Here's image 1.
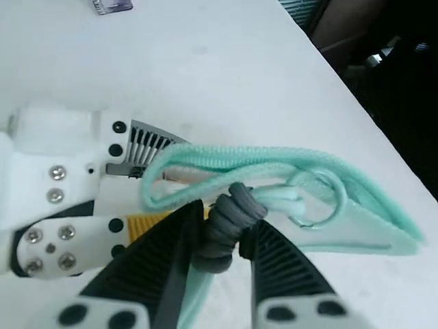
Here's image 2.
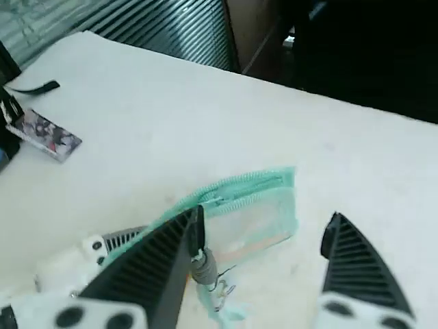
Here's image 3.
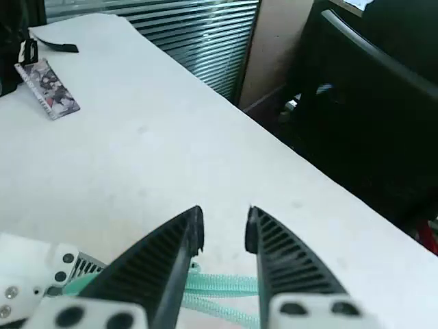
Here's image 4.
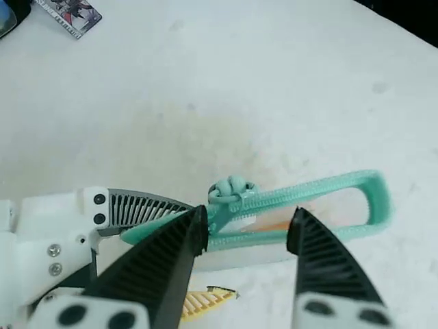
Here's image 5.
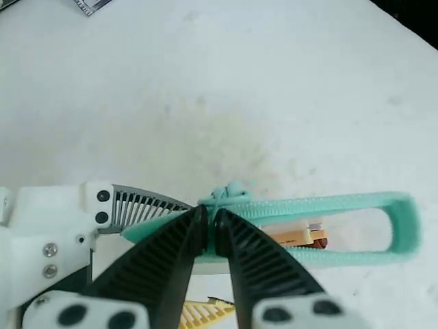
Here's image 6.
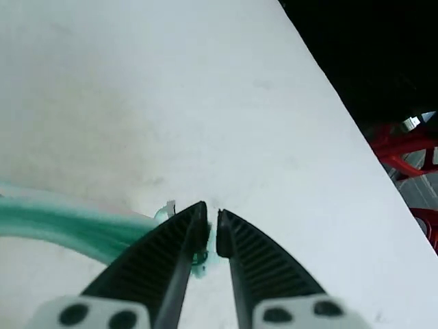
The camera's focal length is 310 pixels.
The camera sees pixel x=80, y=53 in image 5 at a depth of 38.9 centimeters.
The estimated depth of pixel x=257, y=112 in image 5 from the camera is 38.5 centimeters.
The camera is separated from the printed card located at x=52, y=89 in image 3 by 50.0 centimeters.
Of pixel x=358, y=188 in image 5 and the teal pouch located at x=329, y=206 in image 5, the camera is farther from pixel x=358, y=188 in image 5.
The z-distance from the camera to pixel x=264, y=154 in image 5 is 36.8 centimeters.
